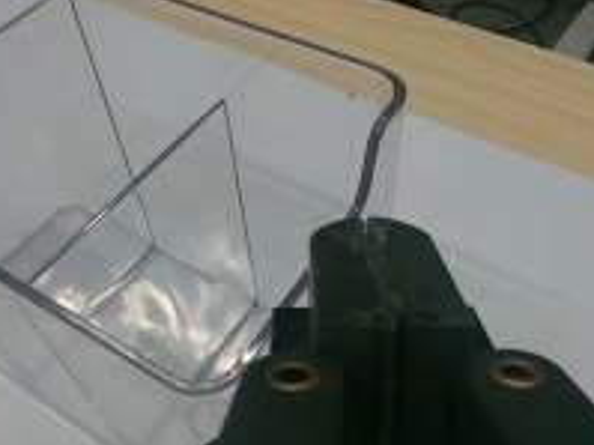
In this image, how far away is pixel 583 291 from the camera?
198 mm

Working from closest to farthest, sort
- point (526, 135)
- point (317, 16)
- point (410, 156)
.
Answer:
point (410, 156), point (526, 135), point (317, 16)

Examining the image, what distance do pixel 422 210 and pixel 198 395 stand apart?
153mm

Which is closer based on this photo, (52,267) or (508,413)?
(508,413)

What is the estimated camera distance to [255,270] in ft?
0.651

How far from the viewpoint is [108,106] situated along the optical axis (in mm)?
187

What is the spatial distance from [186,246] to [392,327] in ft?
0.462

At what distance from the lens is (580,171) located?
0.261 metres

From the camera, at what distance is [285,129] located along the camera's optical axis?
0.157m

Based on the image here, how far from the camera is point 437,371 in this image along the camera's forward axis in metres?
0.076

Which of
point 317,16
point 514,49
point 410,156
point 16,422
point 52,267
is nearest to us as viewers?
point 16,422

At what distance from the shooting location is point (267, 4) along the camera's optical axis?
0.348 m

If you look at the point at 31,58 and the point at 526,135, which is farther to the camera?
the point at 526,135

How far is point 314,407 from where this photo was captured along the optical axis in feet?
0.212

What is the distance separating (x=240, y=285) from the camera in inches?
8.02

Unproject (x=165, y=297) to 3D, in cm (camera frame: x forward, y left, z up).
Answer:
(20.4, 4.1, -2.3)

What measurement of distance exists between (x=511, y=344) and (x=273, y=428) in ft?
0.465

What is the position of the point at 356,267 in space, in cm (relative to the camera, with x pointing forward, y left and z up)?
(8.9, -0.8, -0.6)

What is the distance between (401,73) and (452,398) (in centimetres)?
25.2

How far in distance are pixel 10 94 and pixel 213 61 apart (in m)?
0.079

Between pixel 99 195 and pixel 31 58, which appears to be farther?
pixel 99 195

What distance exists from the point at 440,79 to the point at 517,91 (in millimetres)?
35

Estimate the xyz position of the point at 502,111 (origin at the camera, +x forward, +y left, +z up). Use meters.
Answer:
(0.286, -0.091, 0.049)
